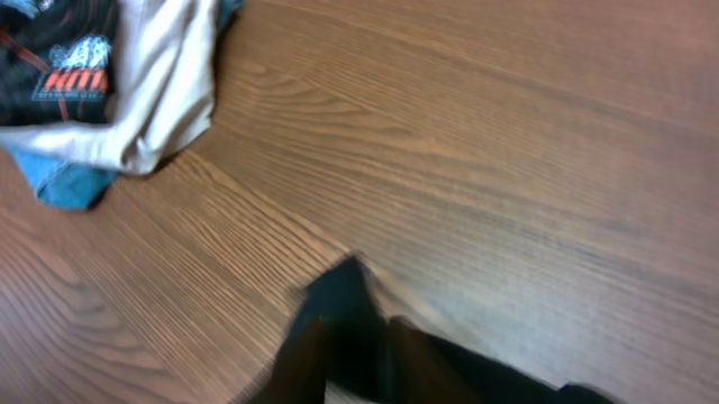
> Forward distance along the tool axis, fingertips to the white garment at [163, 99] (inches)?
11.7 in or so.
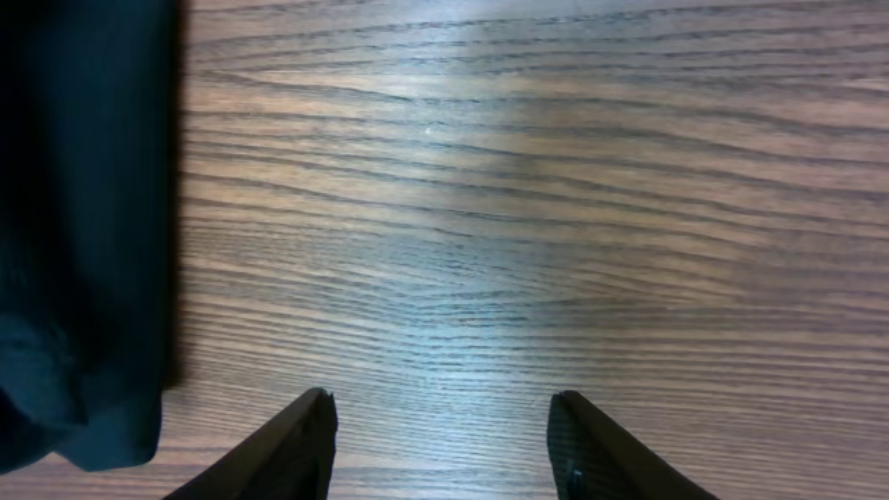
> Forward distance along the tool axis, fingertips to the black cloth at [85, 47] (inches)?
3.0 in or so.
